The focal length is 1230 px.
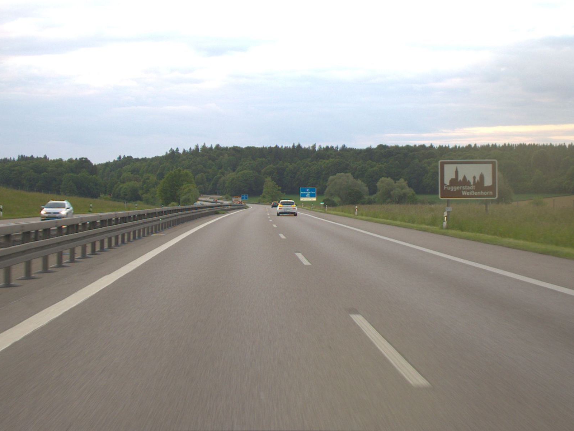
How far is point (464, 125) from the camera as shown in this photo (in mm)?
63934

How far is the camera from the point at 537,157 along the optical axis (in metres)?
63.3

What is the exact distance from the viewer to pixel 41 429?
26.5ft

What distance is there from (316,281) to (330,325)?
740cm

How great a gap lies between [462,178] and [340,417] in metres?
56.0

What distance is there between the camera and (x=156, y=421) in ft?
27.6

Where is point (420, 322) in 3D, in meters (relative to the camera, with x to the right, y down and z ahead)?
(1.64, 1.30, 15.15)

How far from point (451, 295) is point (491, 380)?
30.1ft

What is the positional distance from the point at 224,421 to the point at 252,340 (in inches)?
188

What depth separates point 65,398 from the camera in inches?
364

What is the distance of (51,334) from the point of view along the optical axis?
43.9 feet

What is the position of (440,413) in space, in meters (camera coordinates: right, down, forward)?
(1.08, 1.38, 8.66)

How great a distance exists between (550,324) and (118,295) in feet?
21.9

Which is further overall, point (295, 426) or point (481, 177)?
point (481, 177)

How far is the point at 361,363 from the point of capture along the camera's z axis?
11357mm

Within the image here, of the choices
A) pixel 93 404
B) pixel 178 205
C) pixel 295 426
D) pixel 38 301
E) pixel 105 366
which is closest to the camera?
pixel 295 426

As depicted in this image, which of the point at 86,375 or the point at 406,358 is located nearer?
the point at 86,375

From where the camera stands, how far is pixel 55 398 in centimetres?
920

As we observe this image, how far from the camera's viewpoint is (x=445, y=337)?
44.5 feet

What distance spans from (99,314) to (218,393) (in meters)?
6.39

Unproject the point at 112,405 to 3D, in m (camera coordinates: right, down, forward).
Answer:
(-1.26, 1.36, 8.87)

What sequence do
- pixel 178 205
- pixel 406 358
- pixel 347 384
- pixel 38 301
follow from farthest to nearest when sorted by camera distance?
pixel 178 205, pixel 38 301, pixel 406 358, pixel 347 384

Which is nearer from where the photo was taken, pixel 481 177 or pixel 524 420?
pixel 524 420
